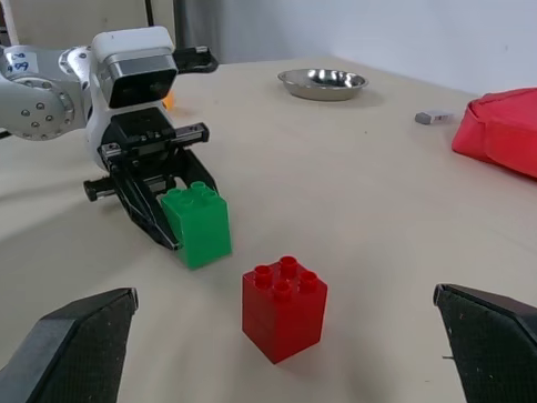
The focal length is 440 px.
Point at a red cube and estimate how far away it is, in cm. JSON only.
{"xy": [282, 293], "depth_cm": 20.7}
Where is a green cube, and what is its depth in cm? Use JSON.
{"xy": [196, 211], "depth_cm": 26.6}
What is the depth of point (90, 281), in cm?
27.6
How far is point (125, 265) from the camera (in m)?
0.29
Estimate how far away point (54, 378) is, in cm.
6.4
